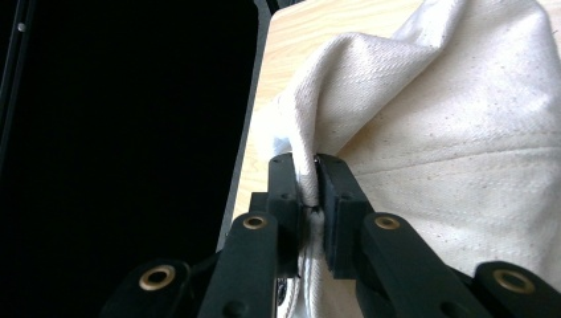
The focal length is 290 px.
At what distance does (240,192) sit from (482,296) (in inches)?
23.62

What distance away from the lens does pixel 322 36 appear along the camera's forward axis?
528mm

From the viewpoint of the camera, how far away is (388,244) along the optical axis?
63 millimetres

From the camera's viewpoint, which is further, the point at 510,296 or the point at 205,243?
the point at 205,243

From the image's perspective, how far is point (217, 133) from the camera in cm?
86.9

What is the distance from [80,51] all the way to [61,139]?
198 mm

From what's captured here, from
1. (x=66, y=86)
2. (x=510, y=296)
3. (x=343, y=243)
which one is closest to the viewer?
(x=510, y=296)

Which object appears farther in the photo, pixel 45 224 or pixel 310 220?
pixel 45 224

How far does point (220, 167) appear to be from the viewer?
886 mm

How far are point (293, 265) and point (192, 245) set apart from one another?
854 millimetres

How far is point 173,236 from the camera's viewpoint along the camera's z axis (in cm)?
82.3

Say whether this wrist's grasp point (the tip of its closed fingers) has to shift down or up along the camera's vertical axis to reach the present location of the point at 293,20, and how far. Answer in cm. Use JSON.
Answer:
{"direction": "up", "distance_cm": 29.0}

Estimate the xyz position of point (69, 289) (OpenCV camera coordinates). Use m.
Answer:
(-0.503, 0.312, 0.681)

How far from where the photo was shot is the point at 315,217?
9.0cm

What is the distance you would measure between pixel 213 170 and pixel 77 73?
41.2 centimetres

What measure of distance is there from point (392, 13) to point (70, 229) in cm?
79.9

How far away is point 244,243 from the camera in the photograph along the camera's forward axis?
2.53 inches

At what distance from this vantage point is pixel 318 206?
0.305 ft

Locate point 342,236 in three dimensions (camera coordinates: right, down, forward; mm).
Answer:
(17, 21, 79)

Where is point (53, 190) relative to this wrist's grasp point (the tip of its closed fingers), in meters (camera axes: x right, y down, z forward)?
(-0.513, 0.063, 0.523)

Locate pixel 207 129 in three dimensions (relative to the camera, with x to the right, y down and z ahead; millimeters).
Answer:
(-214, -87, 846)

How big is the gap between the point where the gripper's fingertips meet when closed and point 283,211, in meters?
0.035

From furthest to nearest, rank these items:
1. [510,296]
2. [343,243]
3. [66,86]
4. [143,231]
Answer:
[143,231] → [66,86] → [343,243] → [510,296]

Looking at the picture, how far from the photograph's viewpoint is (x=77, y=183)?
0.659m

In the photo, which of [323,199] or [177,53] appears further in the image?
[177,53]

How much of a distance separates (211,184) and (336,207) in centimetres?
82.9

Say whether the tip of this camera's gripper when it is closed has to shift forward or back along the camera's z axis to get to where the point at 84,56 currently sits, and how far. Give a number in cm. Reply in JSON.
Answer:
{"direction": "forward", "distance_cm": 51.6}
